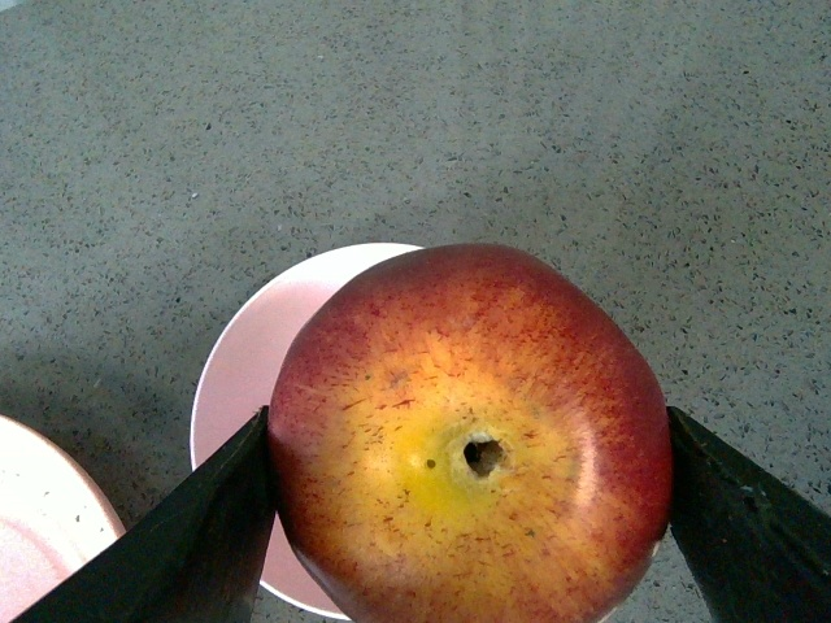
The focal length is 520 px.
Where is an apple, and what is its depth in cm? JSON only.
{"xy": [469, 427], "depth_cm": 7.5}
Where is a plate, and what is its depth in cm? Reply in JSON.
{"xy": [243, 364], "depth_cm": 18.3}
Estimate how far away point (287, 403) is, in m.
0.084
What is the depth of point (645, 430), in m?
0.078
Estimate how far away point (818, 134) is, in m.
0.241
